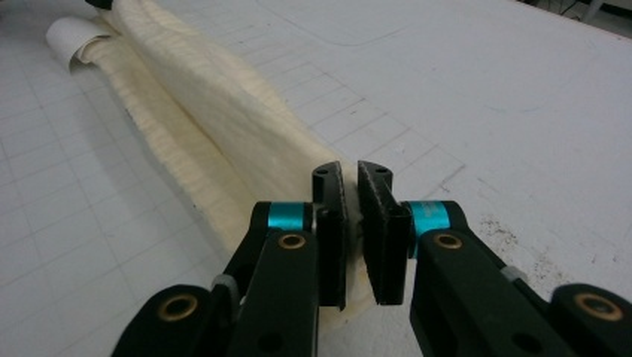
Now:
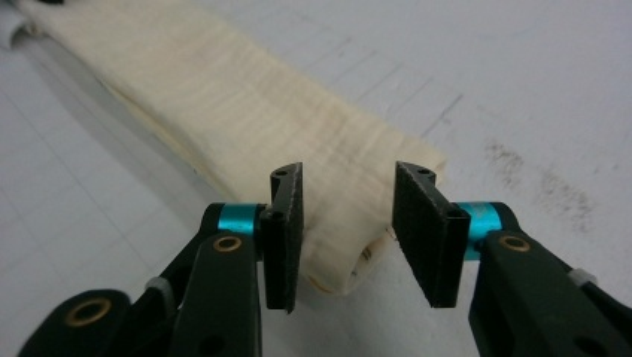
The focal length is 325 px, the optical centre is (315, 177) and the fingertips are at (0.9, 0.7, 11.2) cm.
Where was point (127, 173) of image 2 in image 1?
[135, 203]
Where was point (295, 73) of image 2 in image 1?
[306, 127]
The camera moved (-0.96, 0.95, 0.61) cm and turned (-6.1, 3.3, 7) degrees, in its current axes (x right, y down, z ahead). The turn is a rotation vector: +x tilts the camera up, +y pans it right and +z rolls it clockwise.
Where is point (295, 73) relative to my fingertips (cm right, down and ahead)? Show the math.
Same point in image 1: (306, 127)
Lens distortion: small
Corrected for the turn = (306, 127) rotated by (6.1, -3.3, -7) degrees = (278, 93)
Disparity in y = 93 - 73 = 20 px
Pixels from centre = 93 - 177 = -84 px
Depth = (focal length · move down - pixels from centre · move ahead) / disparity = (325 · 0.95 - (-84) · 0.61) / 20 = (308.75 - (-51.24)) / 20 = 359.99 / 20 = 18.0 cm
Right of the camera = (x - centre x) · depth / focal length = (295 - 315) · 18.0 / 325 = -1.1 cm
Down from the camera = (y - centre y) · depth / focal length = (73 - 177) · 18.0 / 325 = -5.8 cm
Offset = (right, down, depth) - fingertips = (-1.1, -5.8, 18.0) - (0.9, 0.7, 11.2) = (-2.0, -6.5, 6.8) cm
Is that point where the fingertips would close? no
